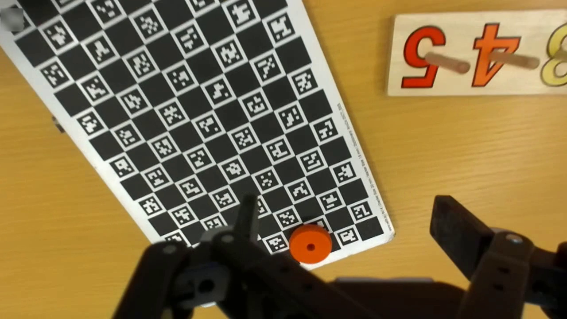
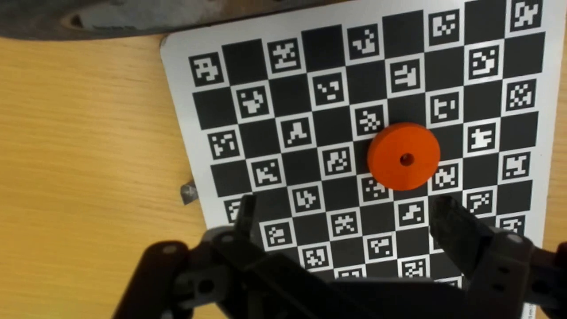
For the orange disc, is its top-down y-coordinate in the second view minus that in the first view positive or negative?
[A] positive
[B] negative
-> B
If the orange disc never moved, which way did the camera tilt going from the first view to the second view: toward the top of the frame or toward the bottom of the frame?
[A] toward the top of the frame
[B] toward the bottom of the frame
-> B
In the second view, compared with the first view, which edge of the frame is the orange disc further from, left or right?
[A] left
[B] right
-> A
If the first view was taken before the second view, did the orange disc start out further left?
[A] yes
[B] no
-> A
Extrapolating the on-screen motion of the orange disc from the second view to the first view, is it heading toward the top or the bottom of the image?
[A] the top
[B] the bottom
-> B
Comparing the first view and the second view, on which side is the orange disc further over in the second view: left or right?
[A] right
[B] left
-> A
